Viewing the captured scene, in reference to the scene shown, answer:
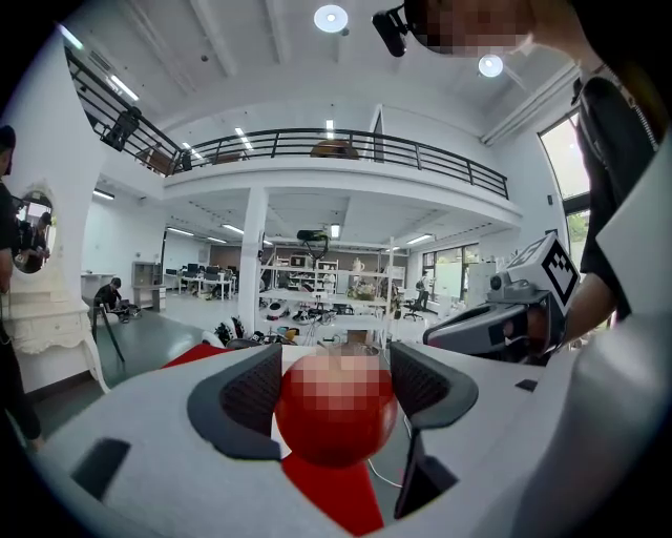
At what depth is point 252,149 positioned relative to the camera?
2452mm

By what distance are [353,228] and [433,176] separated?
3050 mm

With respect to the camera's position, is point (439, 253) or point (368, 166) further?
point (439, 253)

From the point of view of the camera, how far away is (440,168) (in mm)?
2492

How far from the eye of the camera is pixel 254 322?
221.7 cm

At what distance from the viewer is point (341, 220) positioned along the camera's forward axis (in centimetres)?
442.5

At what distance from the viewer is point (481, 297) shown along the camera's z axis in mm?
3154

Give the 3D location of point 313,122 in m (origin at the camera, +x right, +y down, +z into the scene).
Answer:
(-0.708, -4.490, 3.869)

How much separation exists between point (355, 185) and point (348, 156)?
0.75 m

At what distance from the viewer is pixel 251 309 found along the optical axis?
215.4cm

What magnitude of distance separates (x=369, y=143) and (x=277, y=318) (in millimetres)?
3467

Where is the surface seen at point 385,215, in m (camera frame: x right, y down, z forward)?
(1.240, -1.289, 3.770)

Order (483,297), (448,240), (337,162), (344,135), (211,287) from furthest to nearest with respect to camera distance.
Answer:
(211,287) → (448,240) → (483,297) → (344,135) → (337,162)

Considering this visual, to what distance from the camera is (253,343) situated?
178.5 cm

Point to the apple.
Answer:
(337, 411)

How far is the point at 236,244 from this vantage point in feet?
20.89

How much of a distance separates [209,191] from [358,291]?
3.07 metres

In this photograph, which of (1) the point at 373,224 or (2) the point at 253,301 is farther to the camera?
(1) the point at 373,224
